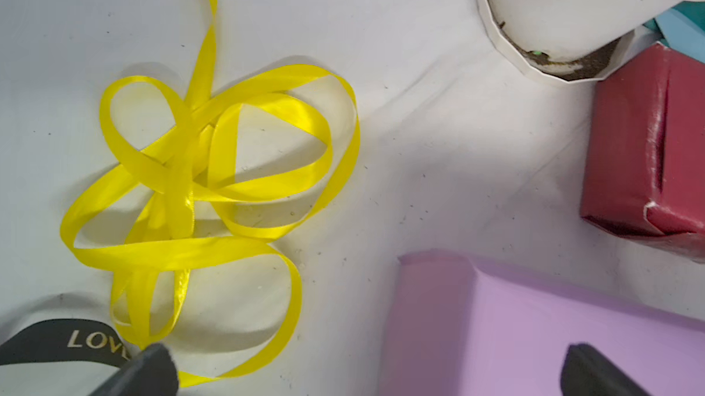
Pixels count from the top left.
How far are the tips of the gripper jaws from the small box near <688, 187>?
Straight-line range from the fingertips to the small box near <688, 187>: 30 centimetres.

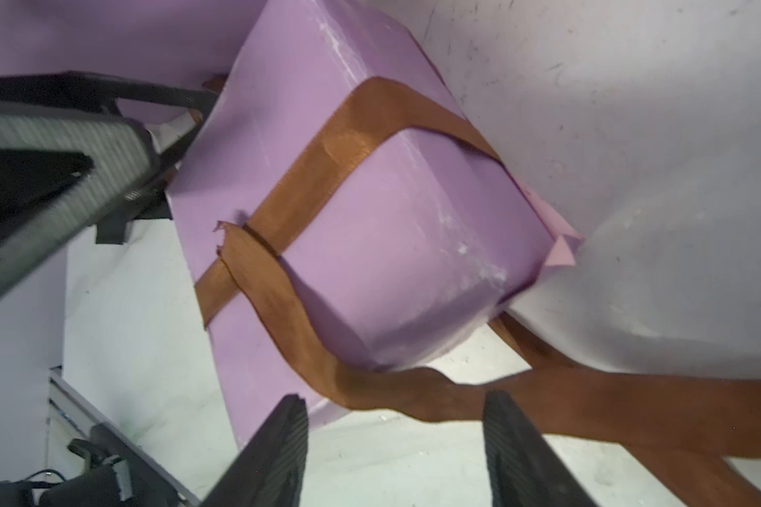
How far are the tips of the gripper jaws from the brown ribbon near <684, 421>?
Straight-line range from the fingertips to the brown ribbon near <684, 421>: 10 centimetres.

